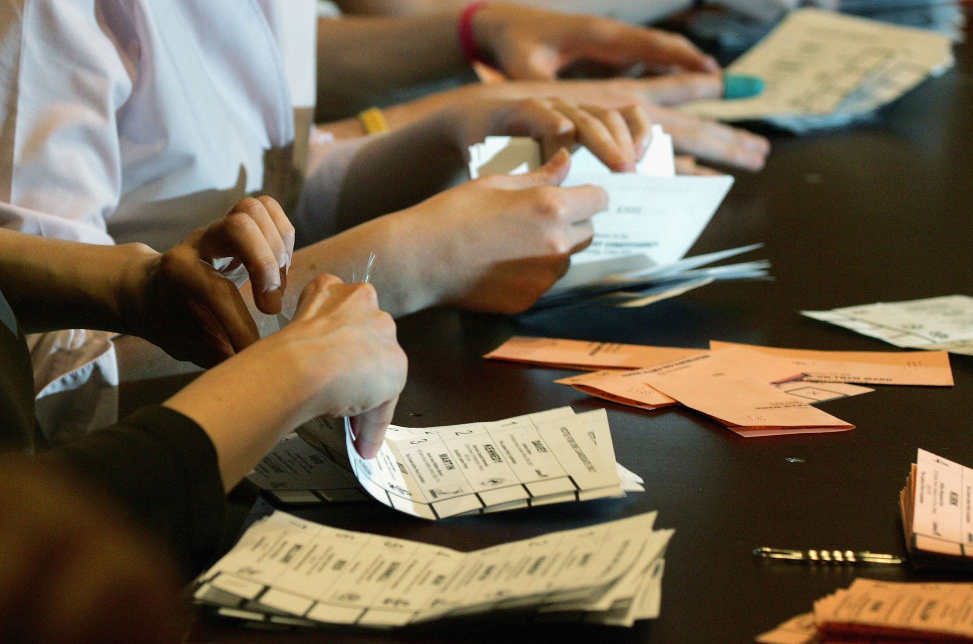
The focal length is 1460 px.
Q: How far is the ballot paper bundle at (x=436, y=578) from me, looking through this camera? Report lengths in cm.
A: I'd estimate 87.7 cm.
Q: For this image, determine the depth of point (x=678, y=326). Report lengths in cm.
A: Close to 130.0 cm.
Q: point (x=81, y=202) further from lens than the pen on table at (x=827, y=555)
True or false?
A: True
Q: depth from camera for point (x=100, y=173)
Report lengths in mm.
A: Close to 1223 mm.
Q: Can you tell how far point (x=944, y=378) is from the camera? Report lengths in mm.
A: 1147 mm, roughly.
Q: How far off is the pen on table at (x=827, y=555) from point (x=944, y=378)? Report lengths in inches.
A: approx 11.7 in
